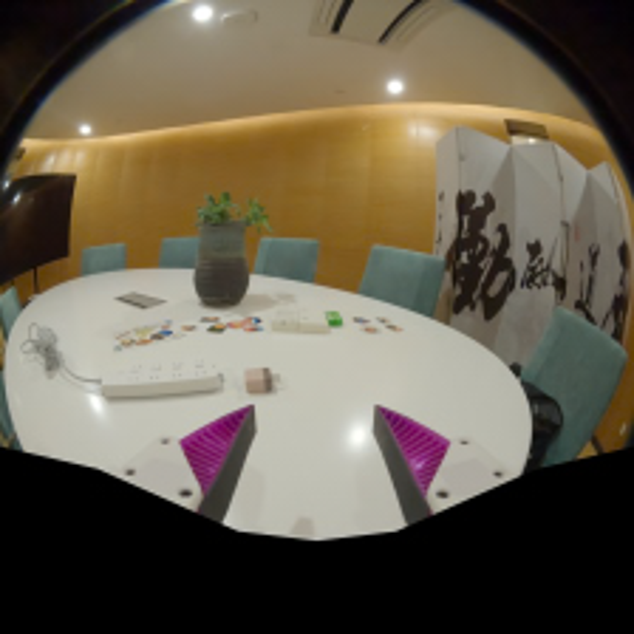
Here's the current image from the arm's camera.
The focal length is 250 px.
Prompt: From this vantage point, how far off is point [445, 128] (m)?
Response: Depth: 1.797m.

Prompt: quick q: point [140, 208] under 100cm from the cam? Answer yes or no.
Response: No

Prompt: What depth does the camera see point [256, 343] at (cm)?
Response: Looks like 56.4cm.

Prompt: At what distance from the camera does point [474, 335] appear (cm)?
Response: The camera is 137.3cm from point [474, 335].

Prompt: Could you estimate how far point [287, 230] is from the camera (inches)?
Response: It's about 113.2in away.

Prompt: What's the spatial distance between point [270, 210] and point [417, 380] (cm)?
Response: roughly 289.3cm

